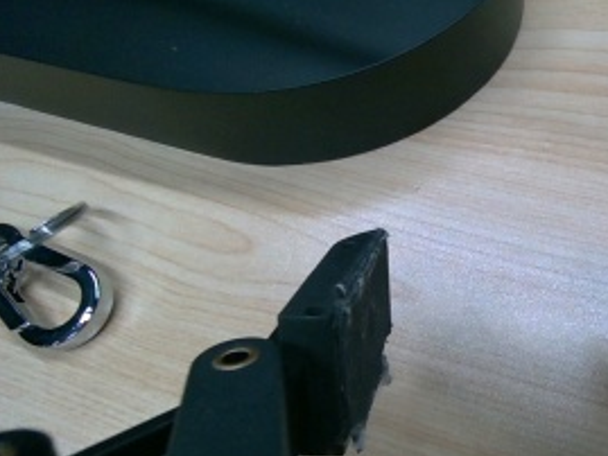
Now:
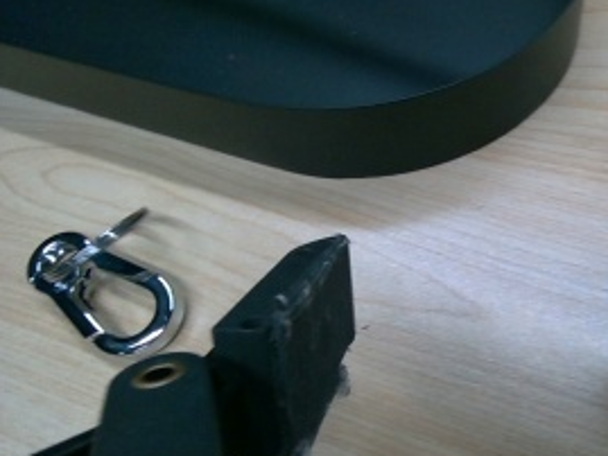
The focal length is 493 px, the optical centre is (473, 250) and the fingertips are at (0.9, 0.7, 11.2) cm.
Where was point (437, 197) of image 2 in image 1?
[373, 181]
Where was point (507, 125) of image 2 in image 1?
[449, 105]
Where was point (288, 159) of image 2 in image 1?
[228, 147]
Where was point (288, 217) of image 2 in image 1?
[224, 205]
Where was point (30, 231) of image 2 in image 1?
out of view
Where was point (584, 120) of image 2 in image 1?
[524, 101]
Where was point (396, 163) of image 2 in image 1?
[337, 148]
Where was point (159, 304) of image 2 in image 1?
[86, 294]
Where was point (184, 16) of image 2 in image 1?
[130, 11]
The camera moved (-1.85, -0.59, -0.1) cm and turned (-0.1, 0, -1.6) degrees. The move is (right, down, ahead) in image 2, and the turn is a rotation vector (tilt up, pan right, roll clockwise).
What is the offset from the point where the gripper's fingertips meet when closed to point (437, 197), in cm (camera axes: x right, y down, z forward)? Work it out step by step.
Match in image 1: (373, 181)
Lens distortion: small
With the camera's turn undone = (373, 181) rotated by (0.1, 0, 1.6) degrees = (375, 177)
Parallax in x = 375 - 437 = -62 px
Pixels from centre = 375 - 473 = -98 px
Depth = (focal length · move right - pixels from centre · move ahead) / parallax = (493 · (-1.85) - (-98) · (-0.1)) / (-62) = (-912.05 - 9.8) / (-62) = -921.85 / (-62) = 14.9 cm
Right of the camera = (x - centre x) · depth / focal length = (437 - 473) · 14.9 / 493 = -1.1 cm
Down from the camera = (y - centre y) · depth / focal length = (197 - 250) · 14.9 / 493 = -1.6 cm
Offset = (right, down, depth) - fingertips = (-1.1, -1.6, 14.9) - (0.9, 0.7, 11.2) = (-2.0, -2.3, 3.7) cm
Would closing now pinch that exact spot? no
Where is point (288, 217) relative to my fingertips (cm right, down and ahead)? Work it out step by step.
Match in image 1: (224, 205)
Lens distortion: small
With the camera's turn undone = (224, 205) rotated by (0.1, 0, 1.6) degrees = (225, 197)
Parallax in x = 225 - 288 = -63 px
Pixels from centre = 225 - 473 = -248 px
Depth = (focal length · move right - pixels from centre · move ahead) / parallax = (493 · (-1.85) - (-248) · (-0.1)) / (-63) = (-912.05 - 24.8) / (-63) = -936.85 / (-63) = 14.9 cm
Right of the camera = (x - centre x) · depth / focal length = (288 - 473) · 14.9 / 493 = -5.6 cm
Down from the camera = (y - centre y) · depth / focal length = (217 - 250) · 14.9 / 493 = -1.0 cm
Offset = (right, down, depth) - fingertips = (-5.6, -1.0, 14.9) - (0.9, 0.7, 11.2) = (-6.5, -1.7, 3.7) cm
Would closing now pinch that exact spot? no
